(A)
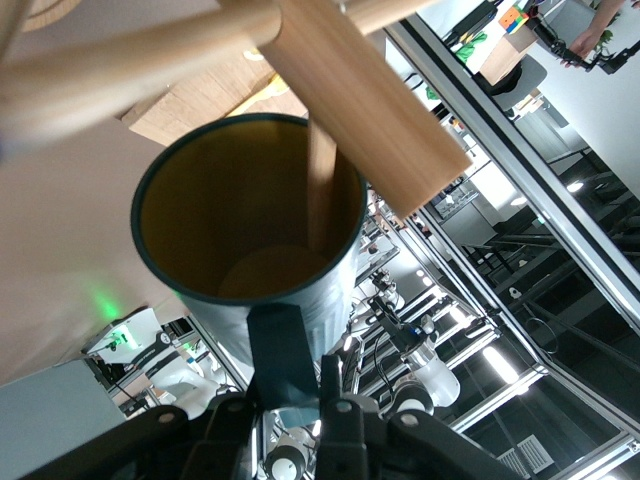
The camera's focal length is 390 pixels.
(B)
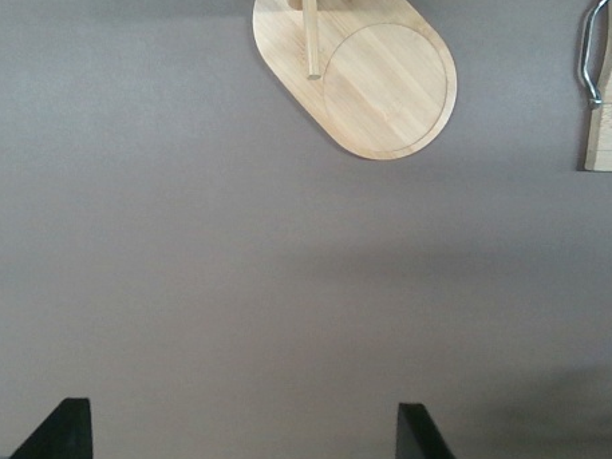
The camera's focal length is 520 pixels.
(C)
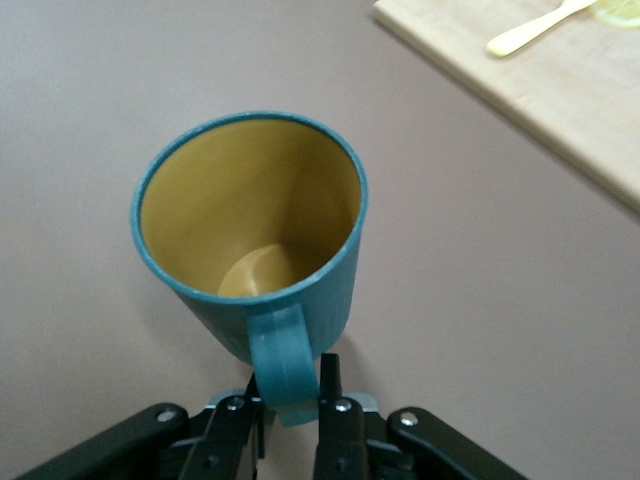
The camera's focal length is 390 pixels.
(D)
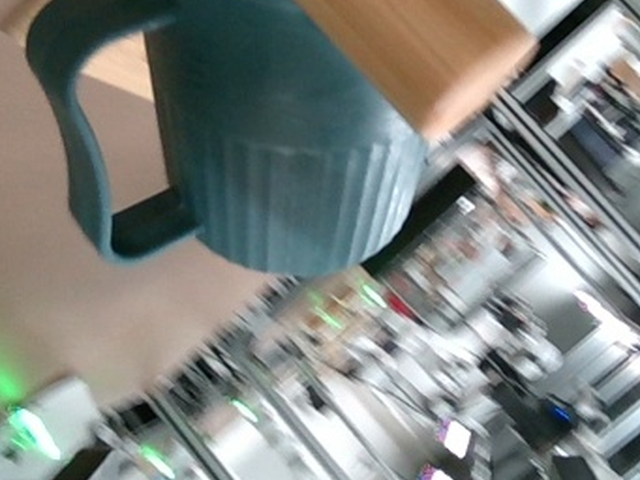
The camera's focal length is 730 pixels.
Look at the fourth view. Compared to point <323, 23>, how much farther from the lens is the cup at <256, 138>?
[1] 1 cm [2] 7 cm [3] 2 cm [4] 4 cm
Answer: [4]
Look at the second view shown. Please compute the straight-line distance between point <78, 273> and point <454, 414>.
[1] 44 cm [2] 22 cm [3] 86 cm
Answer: [1]
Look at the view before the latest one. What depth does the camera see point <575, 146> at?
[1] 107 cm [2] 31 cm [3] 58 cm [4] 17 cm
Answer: [2]
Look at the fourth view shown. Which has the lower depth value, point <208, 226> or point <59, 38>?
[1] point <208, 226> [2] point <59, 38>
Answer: [2]
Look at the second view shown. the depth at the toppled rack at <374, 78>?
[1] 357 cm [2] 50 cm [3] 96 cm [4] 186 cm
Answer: [2]
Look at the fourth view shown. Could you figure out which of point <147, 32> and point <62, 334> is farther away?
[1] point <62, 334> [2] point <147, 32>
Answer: [1]
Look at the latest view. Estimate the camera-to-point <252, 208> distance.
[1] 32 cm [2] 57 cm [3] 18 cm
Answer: [3]
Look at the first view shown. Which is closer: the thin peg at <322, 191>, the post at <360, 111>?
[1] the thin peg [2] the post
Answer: [2]
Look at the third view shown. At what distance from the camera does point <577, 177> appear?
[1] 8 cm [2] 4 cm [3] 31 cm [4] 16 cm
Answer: [3]
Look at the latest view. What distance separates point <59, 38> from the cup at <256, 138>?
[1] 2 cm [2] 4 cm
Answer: [2]
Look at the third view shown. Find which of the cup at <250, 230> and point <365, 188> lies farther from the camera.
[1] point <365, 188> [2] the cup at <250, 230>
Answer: [2]
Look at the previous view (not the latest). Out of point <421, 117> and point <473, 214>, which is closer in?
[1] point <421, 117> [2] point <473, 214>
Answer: [2]
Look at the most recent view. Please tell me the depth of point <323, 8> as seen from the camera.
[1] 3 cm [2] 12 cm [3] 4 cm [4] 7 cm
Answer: [2]
